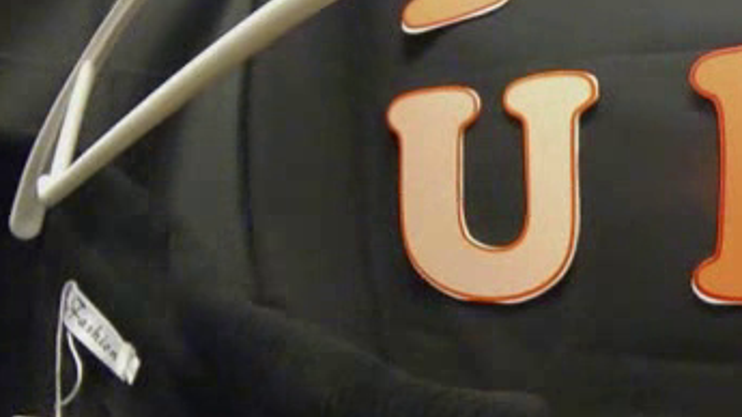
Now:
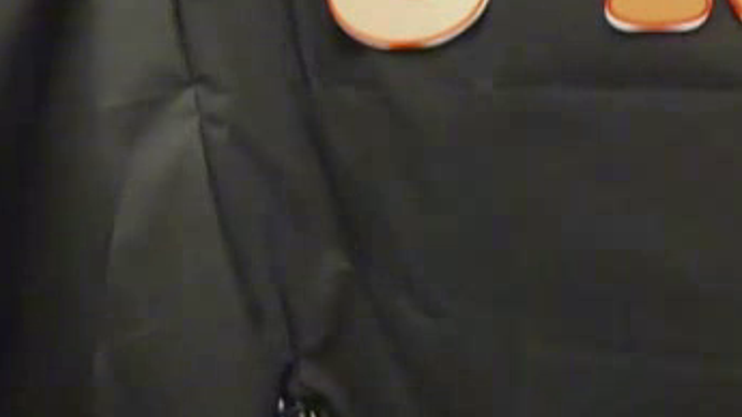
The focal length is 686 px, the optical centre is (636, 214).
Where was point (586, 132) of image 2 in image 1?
[673, 402]
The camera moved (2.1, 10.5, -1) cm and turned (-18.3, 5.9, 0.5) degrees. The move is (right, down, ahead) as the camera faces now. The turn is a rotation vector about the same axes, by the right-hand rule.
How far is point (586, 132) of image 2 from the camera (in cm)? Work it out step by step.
Same point in image 1: (673, 402)
Lens distortion: too large to triangulate
Depth by eye ≈ 81.0 cm
